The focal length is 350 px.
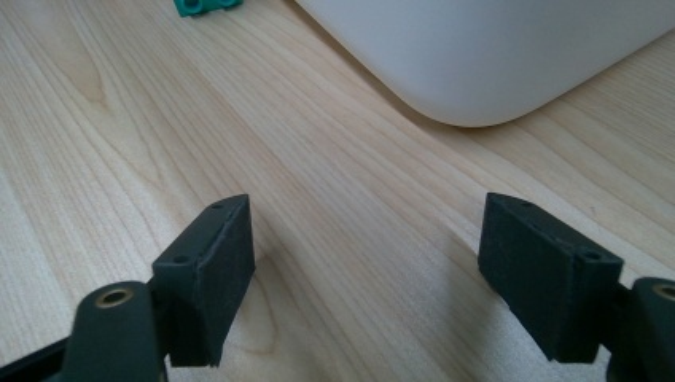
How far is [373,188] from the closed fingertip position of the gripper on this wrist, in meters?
0.011

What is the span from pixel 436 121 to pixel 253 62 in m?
0.082

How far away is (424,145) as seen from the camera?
0.421 feet

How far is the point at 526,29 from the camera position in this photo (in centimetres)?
9.6

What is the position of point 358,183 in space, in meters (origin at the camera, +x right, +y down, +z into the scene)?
(0.008, -0.002, 0.120)

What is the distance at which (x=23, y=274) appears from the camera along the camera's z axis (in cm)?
10.4

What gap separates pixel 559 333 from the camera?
63 millimetres

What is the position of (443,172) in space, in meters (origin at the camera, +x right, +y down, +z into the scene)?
(0.038, -0.006, 0.122)

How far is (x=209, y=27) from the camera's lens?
0.164 metres

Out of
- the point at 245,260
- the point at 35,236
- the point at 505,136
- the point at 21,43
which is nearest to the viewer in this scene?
the point at 245,260

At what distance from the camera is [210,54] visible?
6.06 inches

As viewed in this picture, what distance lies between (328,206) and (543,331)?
0.069 m

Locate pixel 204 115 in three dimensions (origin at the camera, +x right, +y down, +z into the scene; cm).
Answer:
(-5.2, -3.0, 13.6)

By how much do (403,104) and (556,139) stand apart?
5.9 centimetres

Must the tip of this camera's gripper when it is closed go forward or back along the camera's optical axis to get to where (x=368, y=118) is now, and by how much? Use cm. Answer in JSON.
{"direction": "forward", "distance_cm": 2.3}

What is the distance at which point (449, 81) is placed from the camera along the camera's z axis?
0.110 metres

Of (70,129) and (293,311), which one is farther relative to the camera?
(70,129)

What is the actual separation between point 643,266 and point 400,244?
2.93 inches

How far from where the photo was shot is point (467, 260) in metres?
0.106

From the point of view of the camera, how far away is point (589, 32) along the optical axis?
0.110 m

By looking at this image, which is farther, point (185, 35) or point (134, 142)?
point (185, 35)

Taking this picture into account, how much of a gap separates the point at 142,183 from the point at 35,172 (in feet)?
0.131

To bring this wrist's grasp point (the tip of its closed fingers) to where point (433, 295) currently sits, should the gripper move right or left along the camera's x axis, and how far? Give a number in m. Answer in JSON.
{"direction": "right", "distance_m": 0.019}

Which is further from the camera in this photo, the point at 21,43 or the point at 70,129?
the point at 21,43

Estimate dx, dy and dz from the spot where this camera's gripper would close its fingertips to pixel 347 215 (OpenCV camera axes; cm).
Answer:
(-0.5, 0.2, 0.1)

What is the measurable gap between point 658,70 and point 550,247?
14.3 cm

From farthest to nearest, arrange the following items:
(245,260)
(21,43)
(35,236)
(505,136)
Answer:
(21,43) > (505,136) > (35,236) > (245,260)
